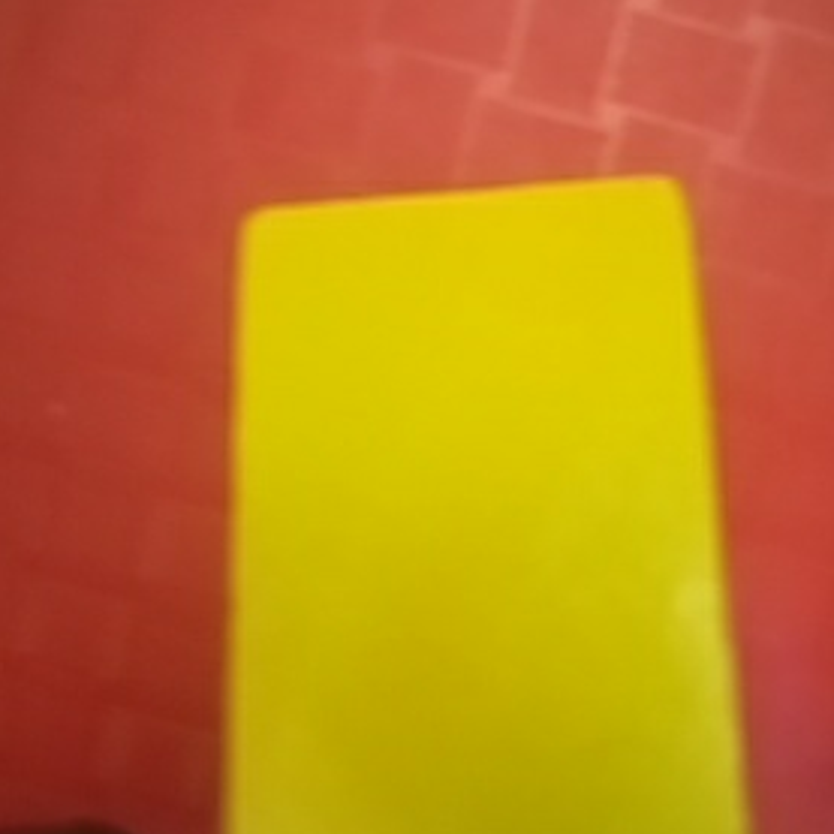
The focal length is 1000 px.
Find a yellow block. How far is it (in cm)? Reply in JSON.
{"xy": [507, 733], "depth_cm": 6.8}
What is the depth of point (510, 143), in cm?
7.6
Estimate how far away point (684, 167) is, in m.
0.076
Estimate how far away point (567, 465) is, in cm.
7.0
